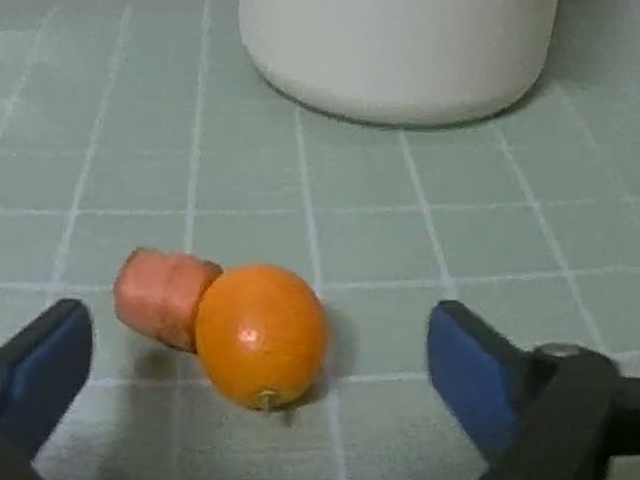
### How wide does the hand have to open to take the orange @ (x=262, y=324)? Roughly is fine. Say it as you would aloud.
one inch

